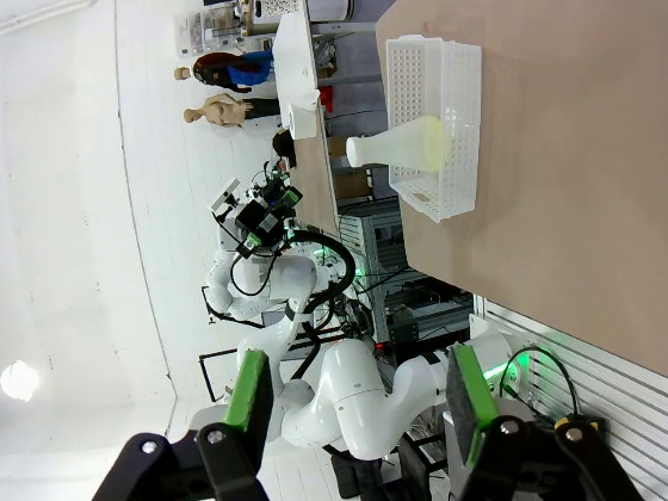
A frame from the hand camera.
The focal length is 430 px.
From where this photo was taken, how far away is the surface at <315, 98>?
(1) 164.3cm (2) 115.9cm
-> 1
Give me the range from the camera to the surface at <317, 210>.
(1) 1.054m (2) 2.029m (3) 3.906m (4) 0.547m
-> 2
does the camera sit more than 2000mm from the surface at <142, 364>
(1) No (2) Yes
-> 2
